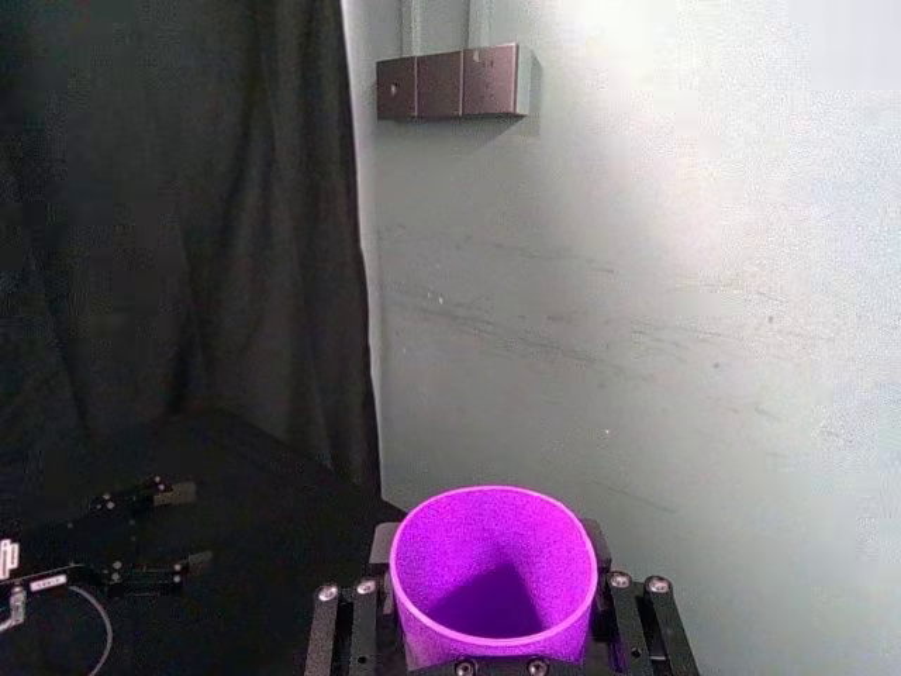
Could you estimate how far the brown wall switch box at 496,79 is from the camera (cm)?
Approx. 74.2 cm
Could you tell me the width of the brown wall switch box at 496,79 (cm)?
Approx. 9.3 cm
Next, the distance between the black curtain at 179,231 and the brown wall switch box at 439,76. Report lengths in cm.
Approx. 45.7 cm
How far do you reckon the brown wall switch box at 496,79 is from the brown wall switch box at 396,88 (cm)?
Approx. 18.6 cm
